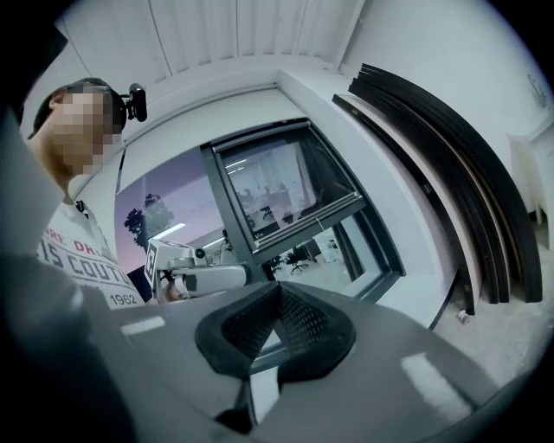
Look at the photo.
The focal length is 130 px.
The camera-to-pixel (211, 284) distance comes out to 12 cm.
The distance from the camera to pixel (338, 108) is 72 cm.
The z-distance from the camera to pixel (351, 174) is 87 cm.
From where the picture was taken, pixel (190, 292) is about 12 cm away.
